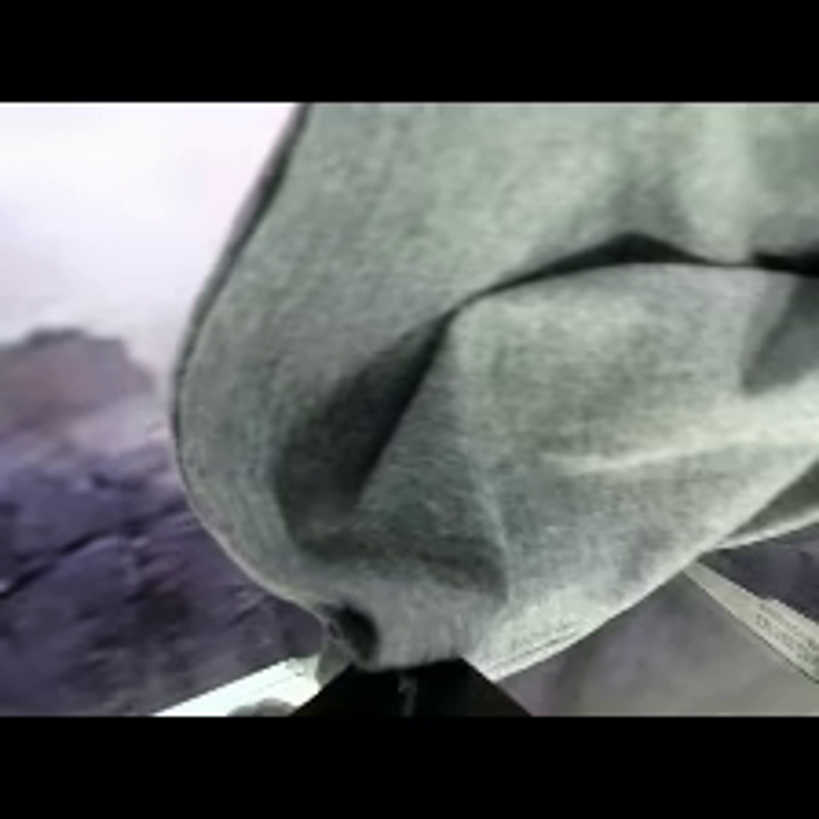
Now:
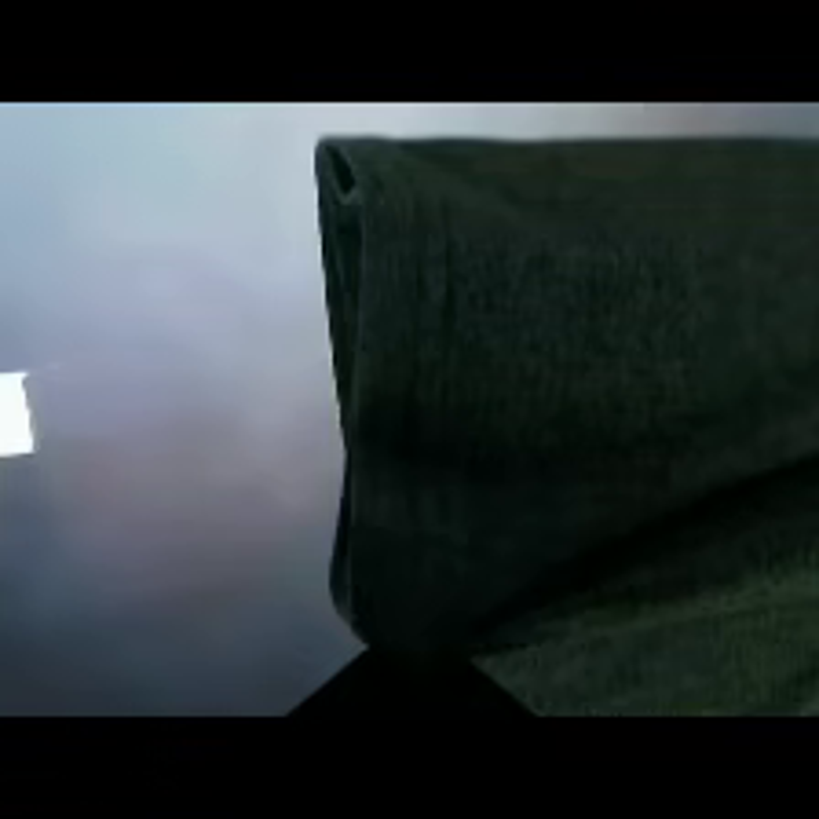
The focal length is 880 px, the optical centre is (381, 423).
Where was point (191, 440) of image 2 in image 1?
out of view
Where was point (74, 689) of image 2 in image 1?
out of view
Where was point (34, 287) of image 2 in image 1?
out of view
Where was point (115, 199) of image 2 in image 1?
out of view
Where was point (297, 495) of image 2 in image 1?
out of view
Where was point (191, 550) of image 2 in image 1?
out of view
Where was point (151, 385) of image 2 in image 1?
out of view
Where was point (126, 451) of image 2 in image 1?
out of view
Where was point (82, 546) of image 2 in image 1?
out of view
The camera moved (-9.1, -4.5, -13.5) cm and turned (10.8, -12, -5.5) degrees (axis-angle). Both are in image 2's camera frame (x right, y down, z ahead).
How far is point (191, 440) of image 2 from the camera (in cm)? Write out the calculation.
Match in image 1: out of view, so can't triangulate
Depth ~ 23.9 cm
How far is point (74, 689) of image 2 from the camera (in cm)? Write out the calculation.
Match in image 1: out of view, so can't triangulate
Depth ~ 26.0 cm
